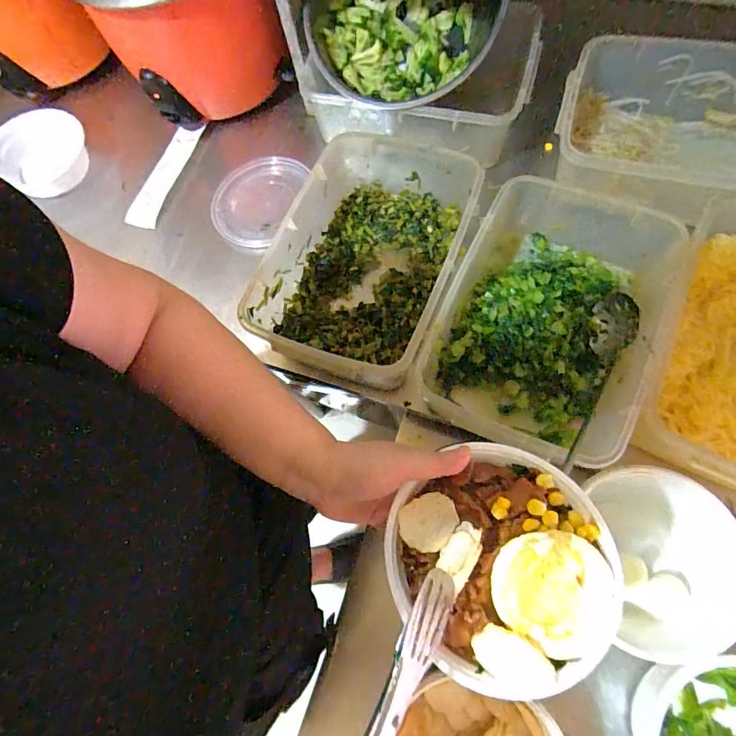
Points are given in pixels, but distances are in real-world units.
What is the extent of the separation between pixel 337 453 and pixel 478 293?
305 mm

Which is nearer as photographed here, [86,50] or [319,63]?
[319,63]

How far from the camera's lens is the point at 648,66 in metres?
0.572

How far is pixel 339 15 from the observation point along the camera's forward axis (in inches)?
23.81

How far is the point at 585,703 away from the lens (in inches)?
18.80

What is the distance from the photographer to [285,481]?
0.344 metres

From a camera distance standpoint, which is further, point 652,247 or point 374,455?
point 652,247

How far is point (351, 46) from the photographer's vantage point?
607mm

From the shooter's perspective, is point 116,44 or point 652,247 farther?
point 116,44

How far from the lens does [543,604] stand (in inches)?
11.07

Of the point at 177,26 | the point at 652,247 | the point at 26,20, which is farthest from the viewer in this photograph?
the point at 26,20

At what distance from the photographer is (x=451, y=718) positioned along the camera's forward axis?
1.436 ft

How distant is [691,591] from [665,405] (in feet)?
0.648

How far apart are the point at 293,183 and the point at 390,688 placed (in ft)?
2.129

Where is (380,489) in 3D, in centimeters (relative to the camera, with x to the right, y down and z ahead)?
(0.9, 9.3, 32.4)

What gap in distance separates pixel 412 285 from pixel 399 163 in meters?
0.172

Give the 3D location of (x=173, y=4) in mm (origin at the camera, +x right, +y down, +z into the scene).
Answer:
(-247, -463, 541)

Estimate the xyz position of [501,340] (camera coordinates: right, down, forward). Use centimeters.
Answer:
(16.1, -3.3, 51.2)

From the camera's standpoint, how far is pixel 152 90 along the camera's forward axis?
0.644 metres

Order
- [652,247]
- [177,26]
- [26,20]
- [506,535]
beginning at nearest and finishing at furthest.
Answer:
[506,535] < [652,247] < [177,26] < [26,20]

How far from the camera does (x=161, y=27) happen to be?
0.565 m

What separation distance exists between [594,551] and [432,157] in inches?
19.13

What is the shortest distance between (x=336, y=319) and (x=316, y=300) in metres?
0.050
